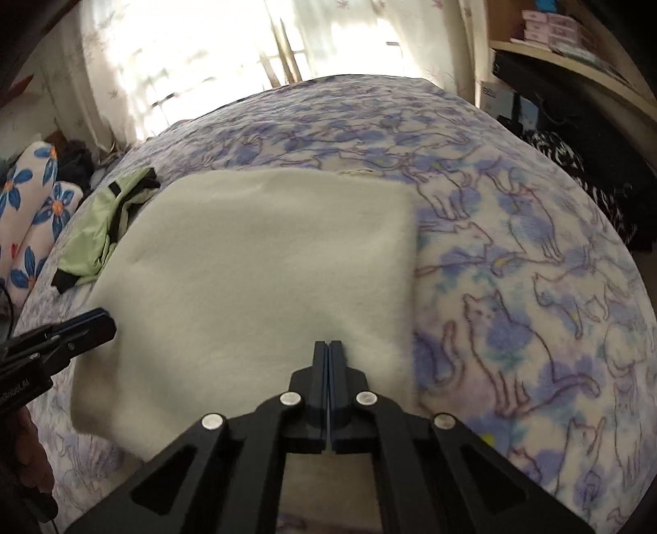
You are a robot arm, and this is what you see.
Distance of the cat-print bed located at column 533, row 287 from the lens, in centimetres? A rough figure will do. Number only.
17
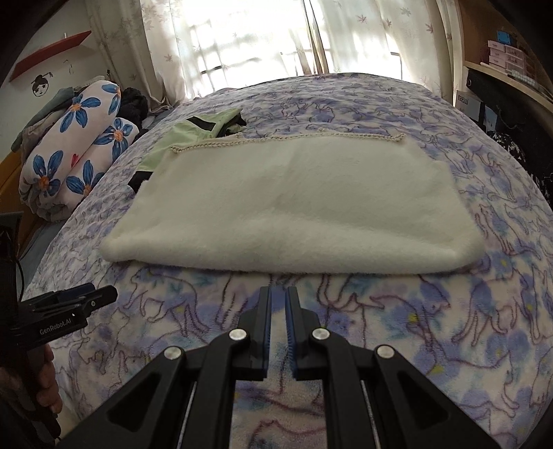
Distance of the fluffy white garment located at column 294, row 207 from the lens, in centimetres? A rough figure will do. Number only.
25
